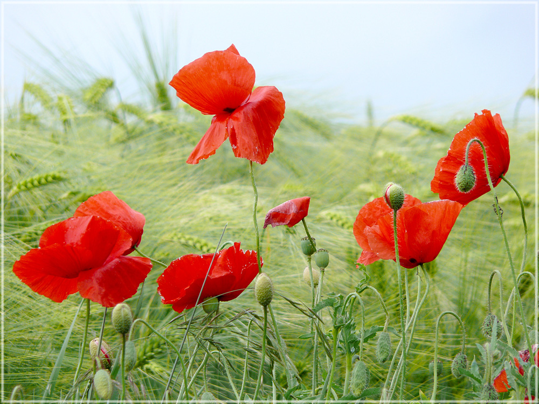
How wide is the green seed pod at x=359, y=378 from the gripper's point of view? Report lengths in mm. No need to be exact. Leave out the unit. 9
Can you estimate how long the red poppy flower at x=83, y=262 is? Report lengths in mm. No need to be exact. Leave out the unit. 77
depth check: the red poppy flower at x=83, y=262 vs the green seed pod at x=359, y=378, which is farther red poppy flower
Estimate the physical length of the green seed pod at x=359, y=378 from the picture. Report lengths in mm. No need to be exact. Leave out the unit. 17
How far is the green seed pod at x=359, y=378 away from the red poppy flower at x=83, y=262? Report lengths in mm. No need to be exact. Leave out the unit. 167
